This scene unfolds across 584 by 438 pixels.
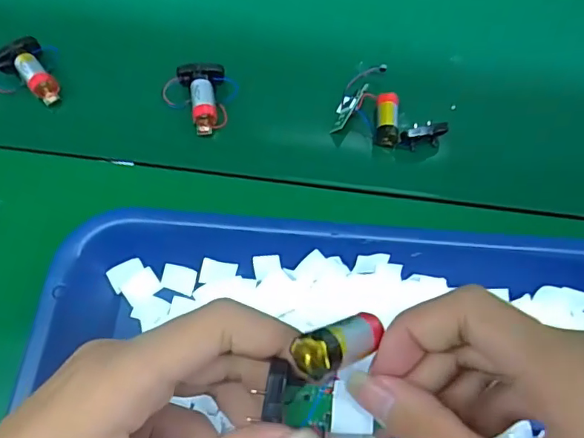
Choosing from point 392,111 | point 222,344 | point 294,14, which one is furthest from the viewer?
point 294,14

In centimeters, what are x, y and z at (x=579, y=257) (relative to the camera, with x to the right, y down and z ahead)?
(16.7, 2.3, 29.0)

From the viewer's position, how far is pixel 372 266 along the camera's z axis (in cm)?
29.4

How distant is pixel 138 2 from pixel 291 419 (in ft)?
1.66

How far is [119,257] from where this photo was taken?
300 mm

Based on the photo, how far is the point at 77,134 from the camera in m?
0.54

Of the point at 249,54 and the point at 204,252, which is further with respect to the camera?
the point at 249,54

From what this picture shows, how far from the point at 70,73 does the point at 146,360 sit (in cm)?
45.4

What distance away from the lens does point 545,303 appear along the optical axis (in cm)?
29.9

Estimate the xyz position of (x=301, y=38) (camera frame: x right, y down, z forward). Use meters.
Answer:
(0.012, -0.215, 0.612)

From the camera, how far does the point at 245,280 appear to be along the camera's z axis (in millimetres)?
302

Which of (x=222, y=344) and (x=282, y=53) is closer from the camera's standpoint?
(x=222, y=344)

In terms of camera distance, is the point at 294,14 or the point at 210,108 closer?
the point at 210,108

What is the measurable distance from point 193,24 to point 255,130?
0.14 metres

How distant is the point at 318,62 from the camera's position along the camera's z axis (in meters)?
0.62

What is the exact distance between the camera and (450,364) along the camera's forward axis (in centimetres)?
17.7

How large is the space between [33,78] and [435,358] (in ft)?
1.06

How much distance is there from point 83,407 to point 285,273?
159 millimetres

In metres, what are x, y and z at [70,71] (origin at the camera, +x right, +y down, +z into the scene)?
(-0.223, -0.148, 0.525)

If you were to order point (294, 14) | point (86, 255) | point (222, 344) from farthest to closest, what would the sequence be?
1. point (294, 14)
2. point (86, 255)
3. point (222, 344)

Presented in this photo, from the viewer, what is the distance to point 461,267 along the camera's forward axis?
0.29 metres

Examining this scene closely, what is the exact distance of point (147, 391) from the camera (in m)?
0.15

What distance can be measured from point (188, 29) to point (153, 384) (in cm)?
50.9
